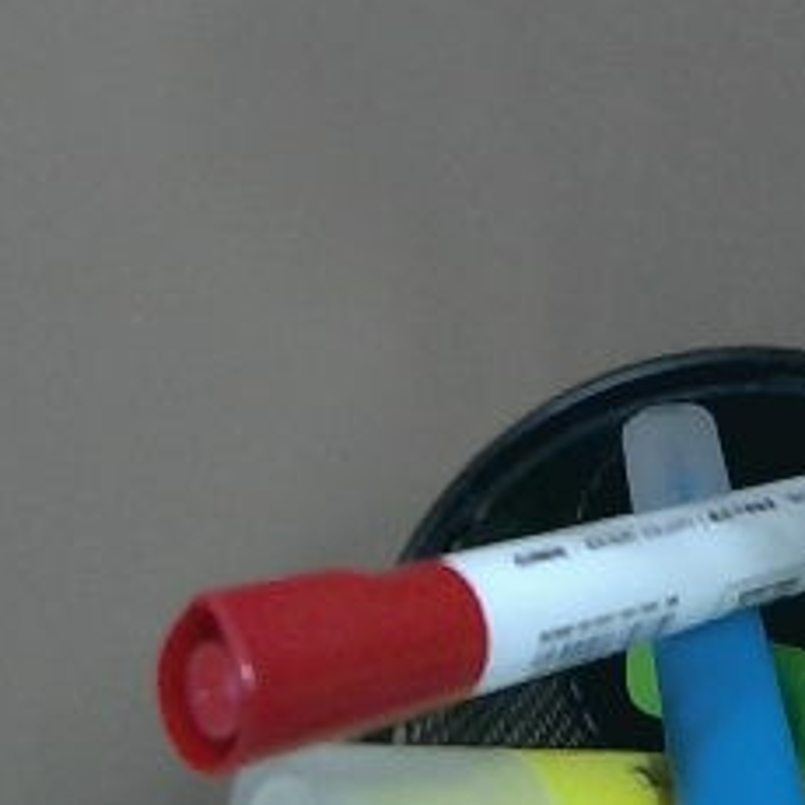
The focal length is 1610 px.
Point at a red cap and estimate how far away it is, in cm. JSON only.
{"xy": [306, 656], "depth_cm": 12.4}
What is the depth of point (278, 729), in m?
0.122
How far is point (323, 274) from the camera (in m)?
0.284
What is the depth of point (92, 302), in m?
0.290
